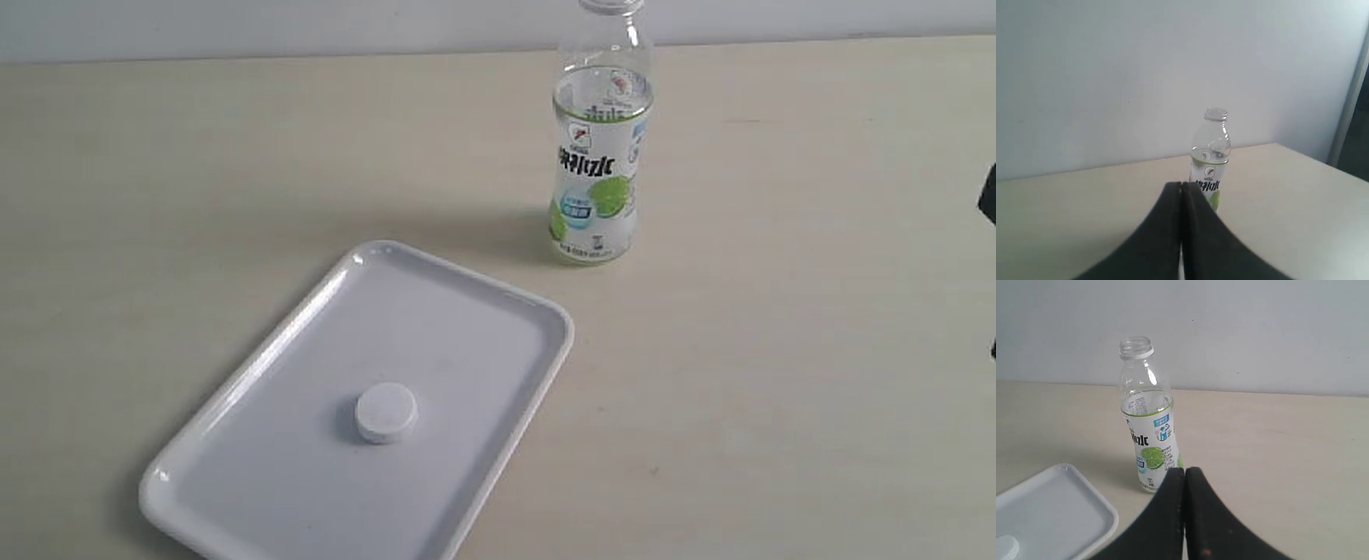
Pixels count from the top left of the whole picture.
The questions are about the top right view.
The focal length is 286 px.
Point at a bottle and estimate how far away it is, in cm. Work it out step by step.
Location: (1210, 157)
Edges: (1190, 153), (1228, 162)
Apparent size = √((1228 - 1190)² + (162 - 153)²) = 39 px
Real size ≈ 6.9 cm
Depth = focal length × real size / apparent size = 286 × 6.9 / 39 = 50.6 cm
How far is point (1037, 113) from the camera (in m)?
0.59
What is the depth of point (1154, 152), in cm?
79.4
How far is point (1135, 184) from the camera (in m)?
0.66
